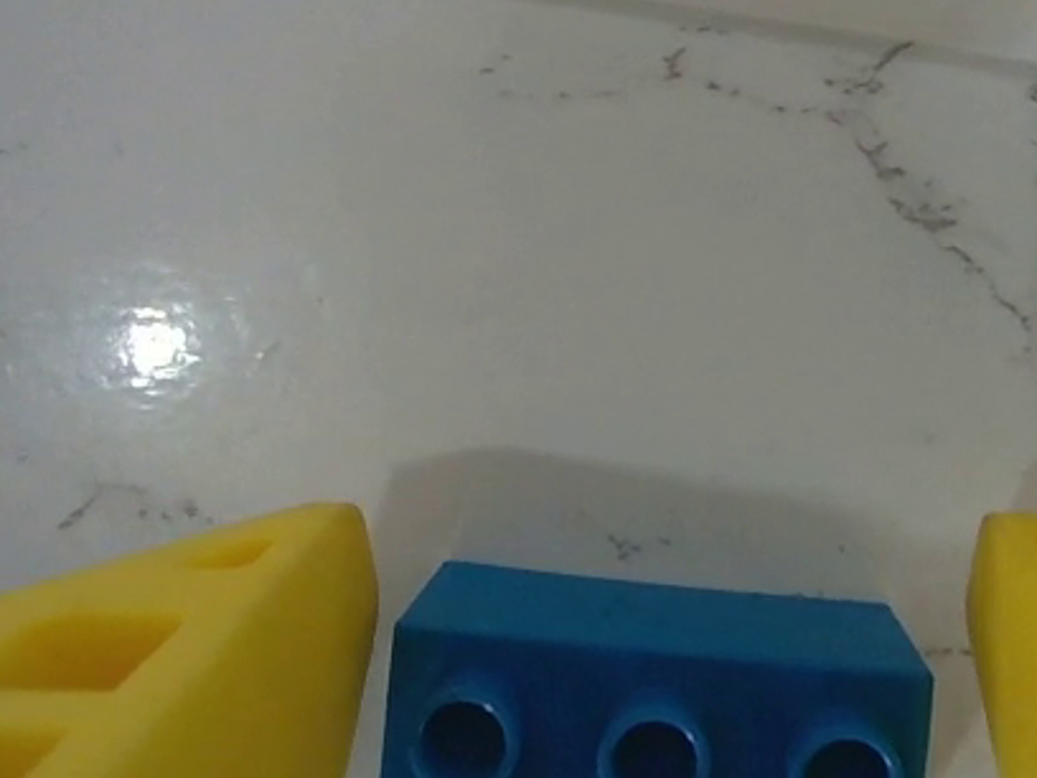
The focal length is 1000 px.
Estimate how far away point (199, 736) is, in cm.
6.4
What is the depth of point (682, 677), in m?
0.084
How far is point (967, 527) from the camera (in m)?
0.105
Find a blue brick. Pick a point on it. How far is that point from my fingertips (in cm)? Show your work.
Where the fingertips would meet: at (672, 560), depth: about 9.5 cm
Blue brick: at (651, 725), depth: about 8.4 cm
Forward = object depth - fingertip depth = 8.4 - 9.5 = -1.1 cm
Right of the fingertips: about -0.2 cm
Down from the fingertips: about 1.1 cm
Straight-line distance = sqrt(forward^2 + right^2 + down^2) = sqrt((-1.1)^2 + (-0.2)^2 + 1.1^2) = 1.6 cm
